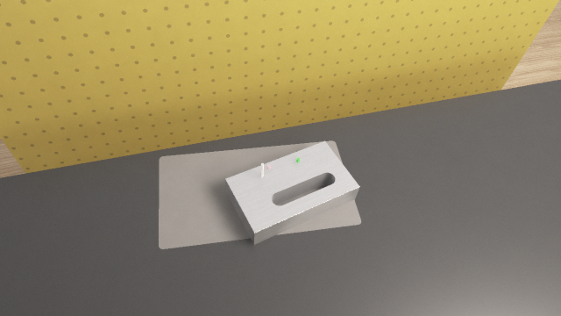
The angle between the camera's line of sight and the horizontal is 52 deg.
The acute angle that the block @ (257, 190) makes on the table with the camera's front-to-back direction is 57 deg.
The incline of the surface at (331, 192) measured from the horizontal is 1 deg.
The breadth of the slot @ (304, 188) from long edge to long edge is 2.8 cm.
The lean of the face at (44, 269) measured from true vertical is 90 deg.
